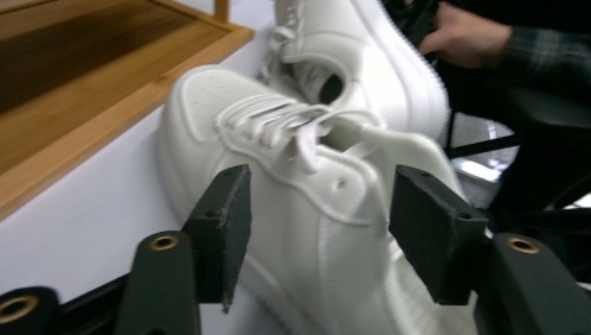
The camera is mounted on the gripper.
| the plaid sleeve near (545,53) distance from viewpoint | 0.37 m |
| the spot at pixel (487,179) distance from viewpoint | 1.40 m |
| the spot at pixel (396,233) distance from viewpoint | 0.10 m |
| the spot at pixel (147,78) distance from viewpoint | 0.29 m |
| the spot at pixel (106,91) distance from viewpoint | 0.26 m |
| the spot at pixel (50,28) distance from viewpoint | 0.31 m |
